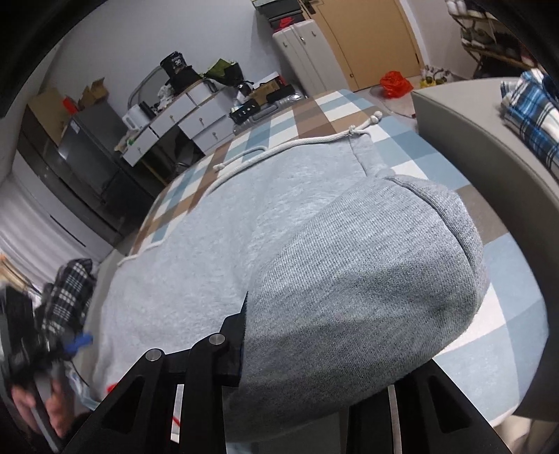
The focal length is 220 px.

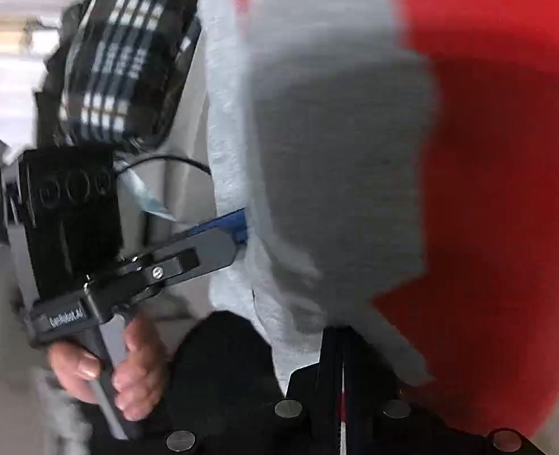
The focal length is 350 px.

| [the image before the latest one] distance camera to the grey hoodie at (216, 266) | 18.0 cm. |
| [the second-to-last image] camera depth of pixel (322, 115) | 36.6 cm. |
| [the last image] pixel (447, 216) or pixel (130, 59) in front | Pixel (447, 216). |
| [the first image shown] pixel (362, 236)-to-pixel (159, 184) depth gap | 156.8 cm. |
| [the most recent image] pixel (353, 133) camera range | 10.3 cm. |
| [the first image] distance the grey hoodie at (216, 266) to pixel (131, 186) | 189.6 cm. |
